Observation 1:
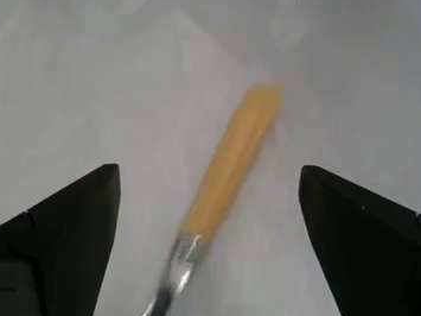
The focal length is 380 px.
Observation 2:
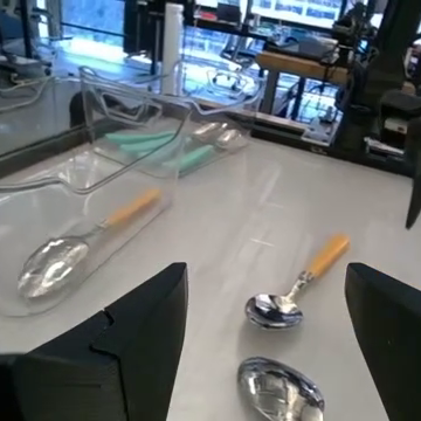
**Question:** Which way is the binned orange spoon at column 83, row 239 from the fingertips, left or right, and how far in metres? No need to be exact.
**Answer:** Left: 0.15 meters.

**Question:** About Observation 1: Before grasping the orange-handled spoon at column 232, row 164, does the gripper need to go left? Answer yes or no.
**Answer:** No.

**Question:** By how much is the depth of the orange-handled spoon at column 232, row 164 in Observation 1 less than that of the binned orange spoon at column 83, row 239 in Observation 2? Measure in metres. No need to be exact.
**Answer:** 0.16 meters.

